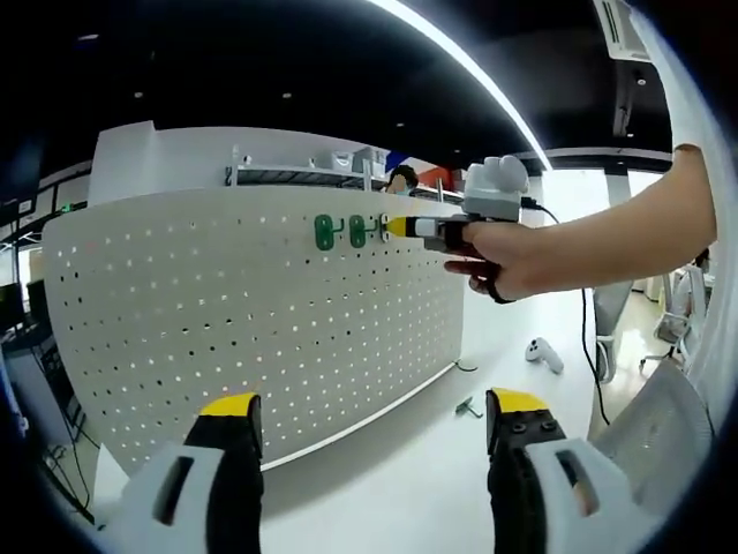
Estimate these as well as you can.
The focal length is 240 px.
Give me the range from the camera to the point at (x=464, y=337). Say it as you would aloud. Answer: seventy-one centimetres
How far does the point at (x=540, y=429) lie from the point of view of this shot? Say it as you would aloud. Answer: six centimetres
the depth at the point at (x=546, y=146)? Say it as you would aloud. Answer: three hundred thirty centimetres
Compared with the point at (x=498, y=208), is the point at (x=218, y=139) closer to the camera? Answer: no
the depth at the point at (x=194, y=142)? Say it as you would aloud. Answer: one hundred eighty centimetres
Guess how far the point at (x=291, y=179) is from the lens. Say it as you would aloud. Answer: two hundred forty-nine centimetres
